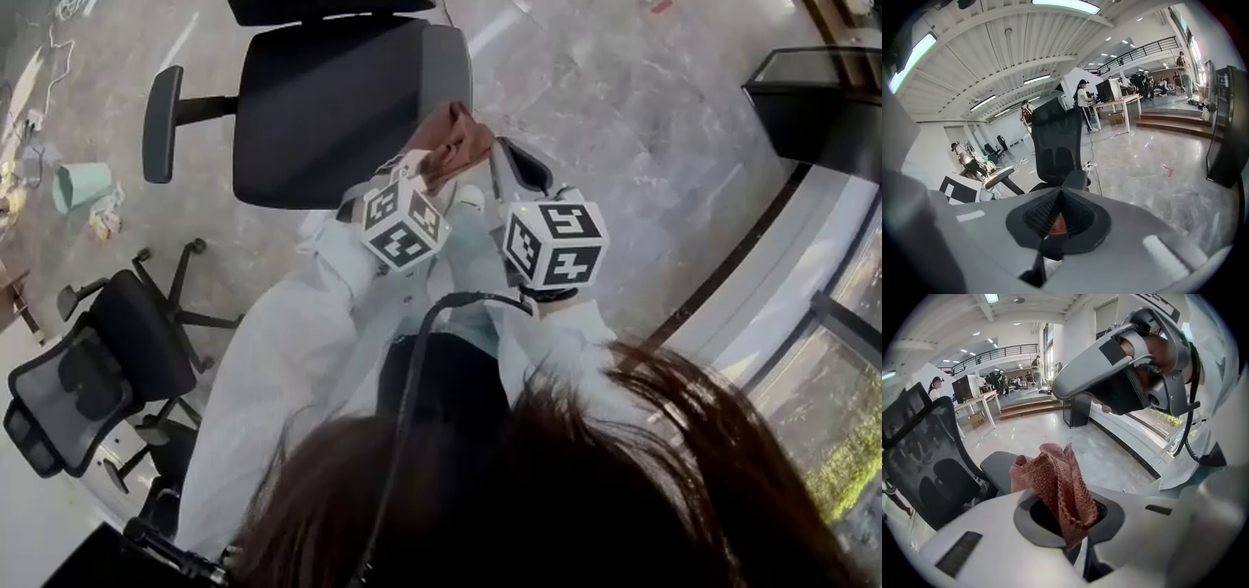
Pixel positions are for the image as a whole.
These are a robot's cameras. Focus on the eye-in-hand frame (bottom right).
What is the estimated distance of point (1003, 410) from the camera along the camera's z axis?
87.08 inches

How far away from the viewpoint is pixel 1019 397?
2949mm

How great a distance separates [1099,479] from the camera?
2.952ft

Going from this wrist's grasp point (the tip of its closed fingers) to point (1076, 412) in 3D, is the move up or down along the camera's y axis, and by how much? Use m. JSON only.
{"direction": "up", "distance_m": 0.547}

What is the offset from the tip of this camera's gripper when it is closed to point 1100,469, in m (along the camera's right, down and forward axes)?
(0.421, 0.312, 0.891)

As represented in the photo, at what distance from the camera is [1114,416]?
1.305m

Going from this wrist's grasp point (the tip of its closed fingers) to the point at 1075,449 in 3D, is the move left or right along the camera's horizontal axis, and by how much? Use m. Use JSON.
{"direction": "right", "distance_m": 0.138}

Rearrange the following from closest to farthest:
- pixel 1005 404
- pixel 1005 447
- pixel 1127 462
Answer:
pixel 1127 462
pixel 1005 447
pixel 1005 404

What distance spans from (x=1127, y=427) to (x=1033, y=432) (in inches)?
62.94

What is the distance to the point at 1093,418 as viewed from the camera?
1802 millimetres

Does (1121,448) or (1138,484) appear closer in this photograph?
(1138,484)

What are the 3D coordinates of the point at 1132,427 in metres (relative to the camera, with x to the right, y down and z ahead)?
(0.945, -0.177, 1.044)

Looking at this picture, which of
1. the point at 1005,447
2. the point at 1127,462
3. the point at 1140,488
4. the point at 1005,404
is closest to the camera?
the point at 1140,488

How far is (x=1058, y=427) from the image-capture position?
67.47 inches

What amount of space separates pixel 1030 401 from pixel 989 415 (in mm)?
1485

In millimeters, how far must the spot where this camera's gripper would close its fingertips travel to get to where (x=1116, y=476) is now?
1077

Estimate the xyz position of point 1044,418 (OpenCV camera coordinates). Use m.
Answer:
(-0.526, -0.514, 2.037)

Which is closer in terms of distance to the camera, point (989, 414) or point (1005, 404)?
point (989, 414)

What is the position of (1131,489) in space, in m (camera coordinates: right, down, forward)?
(0.743, 0.563, 0.763)

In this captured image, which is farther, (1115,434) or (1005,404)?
(1005,404)

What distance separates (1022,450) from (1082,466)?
35.19 inches

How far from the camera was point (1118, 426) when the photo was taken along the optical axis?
4.199ft

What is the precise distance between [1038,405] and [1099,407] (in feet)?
6.038

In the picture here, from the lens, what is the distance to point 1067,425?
1796 millimetres

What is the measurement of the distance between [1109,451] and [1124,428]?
0.418 m

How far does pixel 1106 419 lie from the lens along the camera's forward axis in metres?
1.495

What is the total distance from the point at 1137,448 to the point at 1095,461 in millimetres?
654
